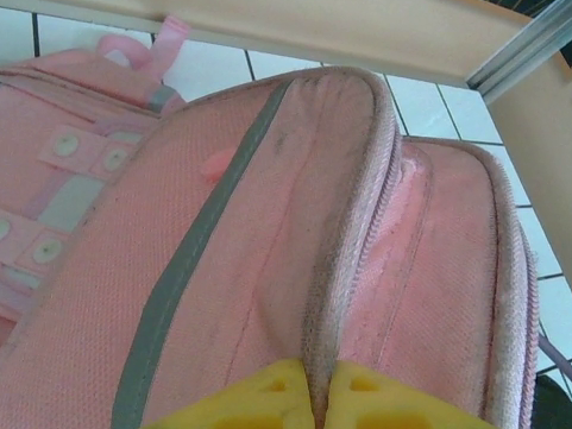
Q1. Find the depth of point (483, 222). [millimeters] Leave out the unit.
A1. 125

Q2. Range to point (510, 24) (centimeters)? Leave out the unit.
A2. 64.6

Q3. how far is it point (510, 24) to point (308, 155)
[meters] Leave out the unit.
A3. 0.627

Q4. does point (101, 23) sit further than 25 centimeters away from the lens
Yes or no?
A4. yes

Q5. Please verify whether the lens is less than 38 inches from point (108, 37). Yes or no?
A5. yes

